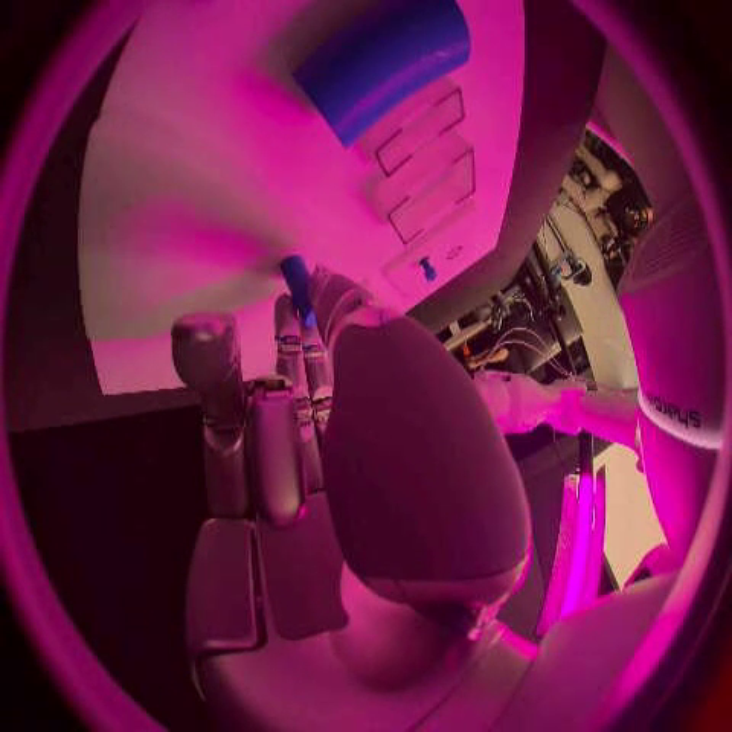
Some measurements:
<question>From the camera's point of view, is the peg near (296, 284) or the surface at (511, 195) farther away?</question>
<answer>the surface at (511, 195)</answer>
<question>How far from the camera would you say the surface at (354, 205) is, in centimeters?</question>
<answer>12cm</answer>
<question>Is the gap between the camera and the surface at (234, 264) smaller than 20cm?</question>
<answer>yes</answer>
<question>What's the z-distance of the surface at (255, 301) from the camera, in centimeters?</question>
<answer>15cm</answer>
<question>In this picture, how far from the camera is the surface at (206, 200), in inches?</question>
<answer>3in</answer>
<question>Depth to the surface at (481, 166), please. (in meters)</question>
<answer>0.12m</answer>
